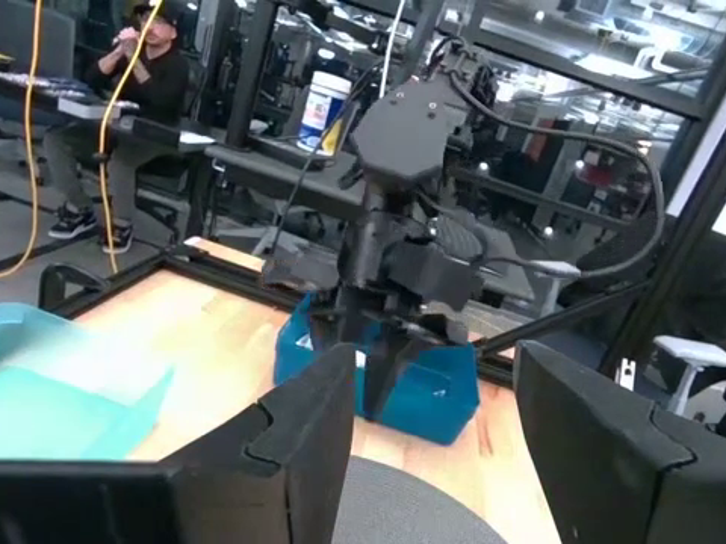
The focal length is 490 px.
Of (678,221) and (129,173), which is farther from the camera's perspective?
(129,173)

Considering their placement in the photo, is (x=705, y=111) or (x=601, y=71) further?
(x=601, y=71)

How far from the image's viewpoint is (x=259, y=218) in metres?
3.509

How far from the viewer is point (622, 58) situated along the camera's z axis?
3.424 m

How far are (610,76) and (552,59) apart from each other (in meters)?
0.419

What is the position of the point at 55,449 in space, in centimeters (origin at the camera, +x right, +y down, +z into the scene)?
(-26.5, 15.3, 42.3)

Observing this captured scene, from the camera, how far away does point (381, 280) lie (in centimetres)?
37.0

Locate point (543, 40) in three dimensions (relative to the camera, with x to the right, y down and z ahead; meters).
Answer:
(1.317, -1.690, 3.527)

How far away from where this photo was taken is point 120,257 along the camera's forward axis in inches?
108.65

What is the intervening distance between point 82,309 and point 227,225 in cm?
302.2

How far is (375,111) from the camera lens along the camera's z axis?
1.085 ft

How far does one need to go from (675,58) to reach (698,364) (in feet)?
9.023

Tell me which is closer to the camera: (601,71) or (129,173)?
(129,173)

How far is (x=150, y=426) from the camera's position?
46.7 cm

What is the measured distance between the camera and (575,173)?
369.3 cm

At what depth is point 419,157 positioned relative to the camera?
1.059 ft

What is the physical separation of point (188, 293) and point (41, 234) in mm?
2569
